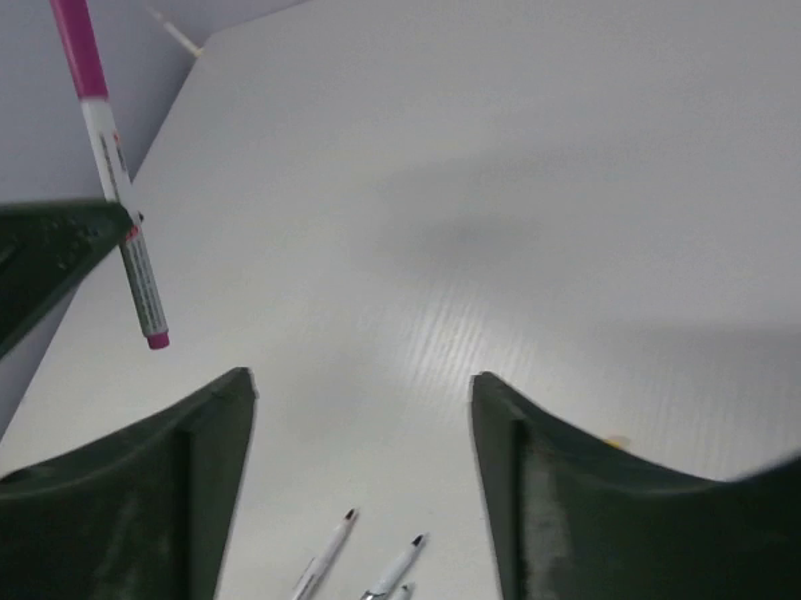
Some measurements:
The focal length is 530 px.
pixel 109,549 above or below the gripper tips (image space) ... below
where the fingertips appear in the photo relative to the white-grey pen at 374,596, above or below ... above
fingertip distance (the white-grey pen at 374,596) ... 8.3 in
